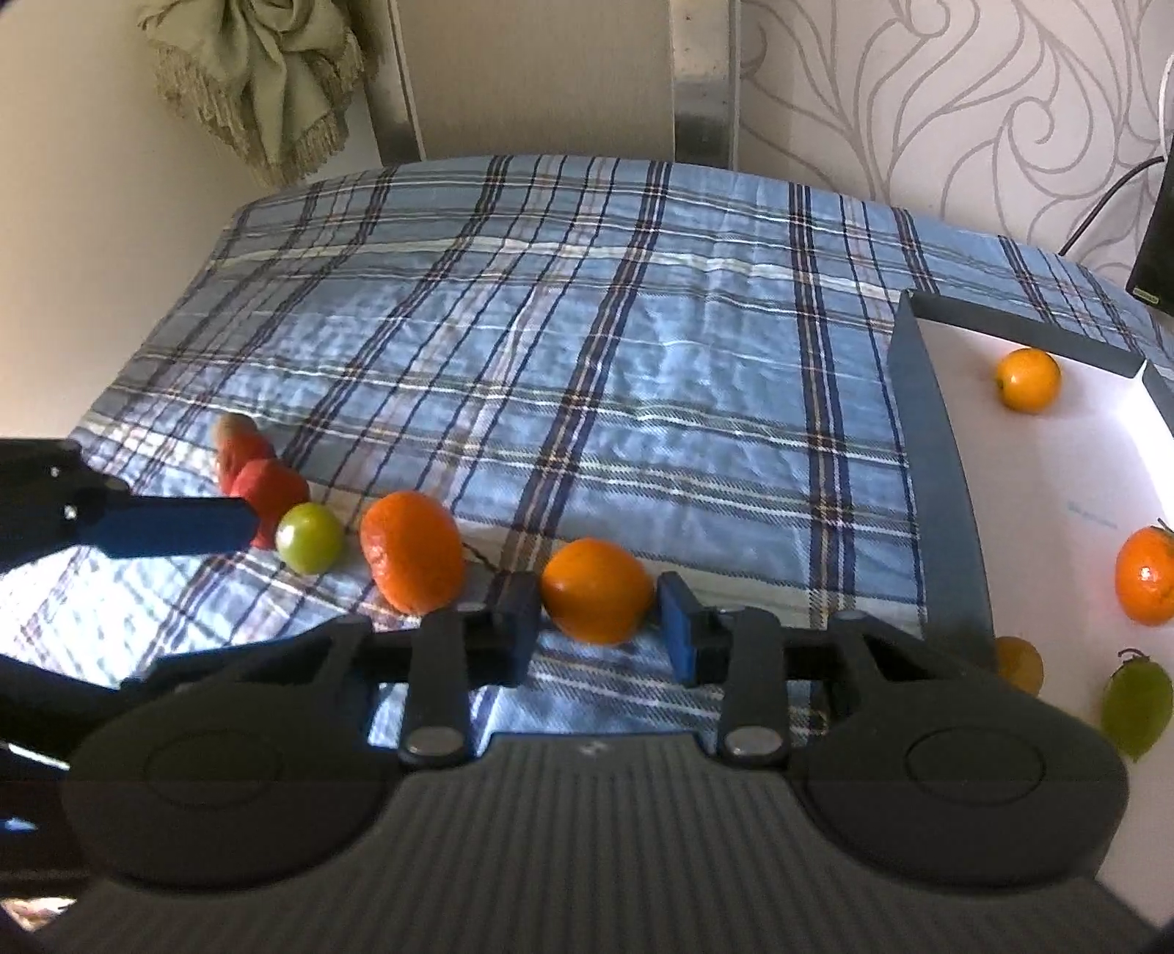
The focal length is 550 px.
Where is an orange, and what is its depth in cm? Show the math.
Location: (596, 591)
Endpoints: (547, 564), (643, 619)
Span in pixels = √((643 − 547)² + (619 − 564)²) = 111 px
Physical span ≈ 3.0 cm
Distance from the camera = focal length × physical span / span in pixels = 550 × 3.0 / 111 = 14.9 cm
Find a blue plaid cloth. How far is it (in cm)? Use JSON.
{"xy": [646, 356], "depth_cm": 25.4}
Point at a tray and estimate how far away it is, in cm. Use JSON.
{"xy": [1029, 505], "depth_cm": 17.2}
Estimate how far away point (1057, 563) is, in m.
0.152
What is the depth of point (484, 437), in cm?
22.5
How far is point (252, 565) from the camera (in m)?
0.182
